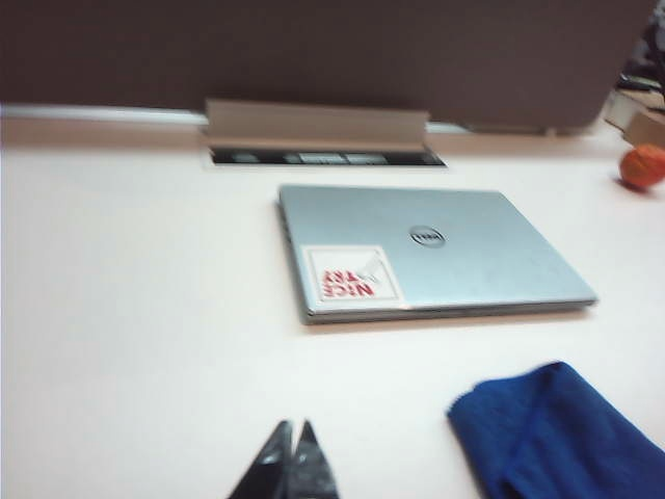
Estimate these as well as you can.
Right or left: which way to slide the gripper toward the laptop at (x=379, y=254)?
right
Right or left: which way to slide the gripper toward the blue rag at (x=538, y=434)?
right
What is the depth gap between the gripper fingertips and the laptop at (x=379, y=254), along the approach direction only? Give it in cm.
38.4 centimetres
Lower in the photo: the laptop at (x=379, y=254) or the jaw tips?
the jaw tips
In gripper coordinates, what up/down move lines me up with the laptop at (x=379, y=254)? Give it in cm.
17.3 centimetres down
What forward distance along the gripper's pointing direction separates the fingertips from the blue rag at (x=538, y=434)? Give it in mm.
187 millimetres
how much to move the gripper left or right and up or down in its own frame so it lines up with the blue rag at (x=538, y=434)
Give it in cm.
15.9 centimetres to the right, then 22.0 centimetres down
